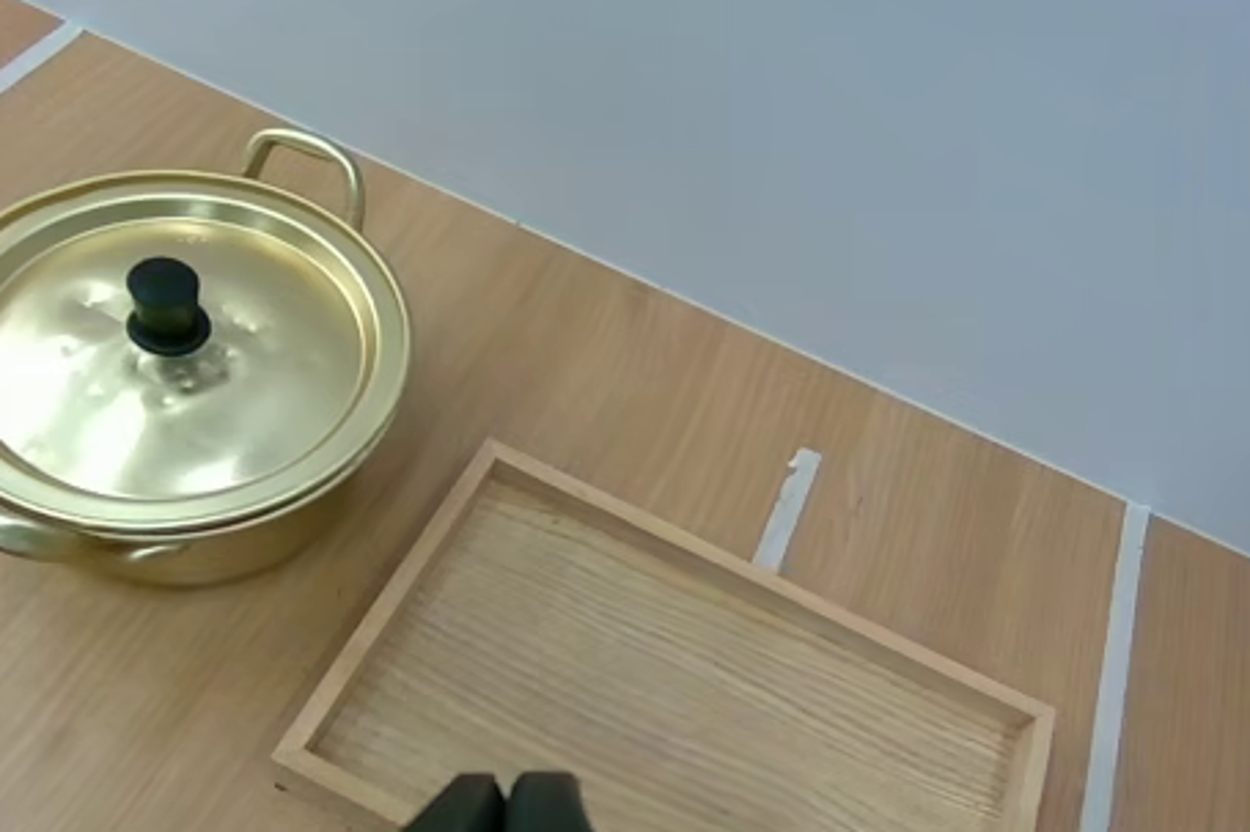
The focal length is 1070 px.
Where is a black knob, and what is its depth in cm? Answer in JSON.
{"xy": [166, 325], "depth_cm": 36.2}
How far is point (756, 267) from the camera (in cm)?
51.1
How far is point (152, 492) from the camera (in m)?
0.347
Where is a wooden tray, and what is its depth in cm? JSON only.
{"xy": [811, 794], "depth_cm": 40.6}
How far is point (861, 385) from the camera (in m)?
0.539
